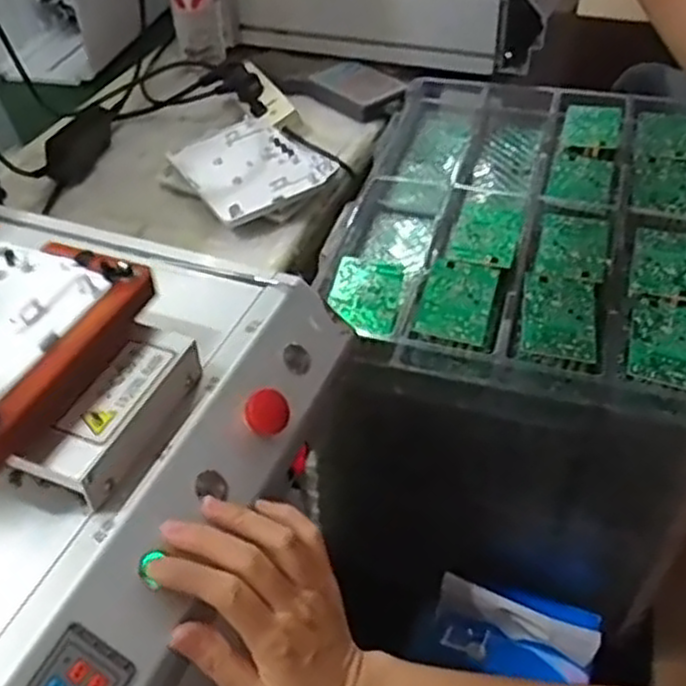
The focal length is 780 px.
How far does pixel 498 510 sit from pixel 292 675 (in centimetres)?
34.9

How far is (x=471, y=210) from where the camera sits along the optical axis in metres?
0.778

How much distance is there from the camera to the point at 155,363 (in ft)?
1.544

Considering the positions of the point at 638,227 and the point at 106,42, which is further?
the point at 106,42

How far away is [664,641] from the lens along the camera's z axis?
2.758 ft

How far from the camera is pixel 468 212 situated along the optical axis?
77.6cm

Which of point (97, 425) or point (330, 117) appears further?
point (330, 117)

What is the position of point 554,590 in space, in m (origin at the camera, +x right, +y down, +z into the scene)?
(0.208, 0.244, 0.771)

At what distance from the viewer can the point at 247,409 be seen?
48.5 centimetres

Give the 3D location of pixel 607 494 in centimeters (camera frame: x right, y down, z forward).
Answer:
(22.7, 13.1, 67.6)

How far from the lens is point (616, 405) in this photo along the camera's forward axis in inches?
24.03

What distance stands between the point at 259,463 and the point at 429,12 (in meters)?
0.747

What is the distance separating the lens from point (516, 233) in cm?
73.9

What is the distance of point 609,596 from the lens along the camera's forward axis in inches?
29.40

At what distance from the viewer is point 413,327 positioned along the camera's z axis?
2.166 ft

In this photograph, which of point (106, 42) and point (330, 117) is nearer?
point (330, 117)

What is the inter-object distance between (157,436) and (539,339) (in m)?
0.332

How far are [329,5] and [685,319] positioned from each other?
26.61 inches

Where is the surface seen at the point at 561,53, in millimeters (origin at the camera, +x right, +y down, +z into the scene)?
(387, -514, 1413)

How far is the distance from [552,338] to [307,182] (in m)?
0.342

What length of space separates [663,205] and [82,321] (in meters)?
0.566

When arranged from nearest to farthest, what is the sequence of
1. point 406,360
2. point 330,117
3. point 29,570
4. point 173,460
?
point 29,570
point 173,460
point 406,360
point 330,117

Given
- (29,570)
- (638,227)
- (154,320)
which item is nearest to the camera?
(29,570)
